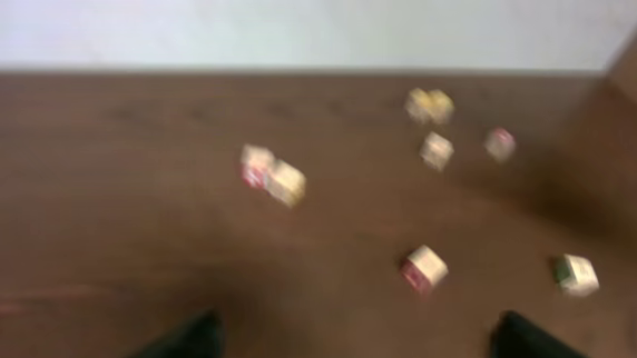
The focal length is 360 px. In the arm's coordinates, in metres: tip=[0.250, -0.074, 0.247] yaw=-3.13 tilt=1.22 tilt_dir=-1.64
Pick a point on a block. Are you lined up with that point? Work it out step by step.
Block: pixel (424, 270)
Spot straight below the gripper: below the image
Gap right in the image: about 0.119 m
Gap up in the image: about 0.168 m
Image right, in the arm's axes = (cos(yaw), sin(yaw)) = (cos(-3.13), sin(-3.13)) = (-1.000, -0.012)
Image up, in the arm's axes = (-sin(yaw), cos(yaw)) = (0.012, -1.000)
Move = gap right * image right + gap up * image up = 0.119 * (-1.000, -0.012) + 0.168 * (0.012, -1.000) = (-0.117, -0.169) m
Goal = tip + move = (0.250, -0.074) + (-0.117, -0.169) = (0.133, -0.243) m
Length of the move = sqrt((-0.117)^2 + (-0.169)^2) = 0.206 m
Lined up (within 0.02 m)? 0.206 >= 0.02, so no
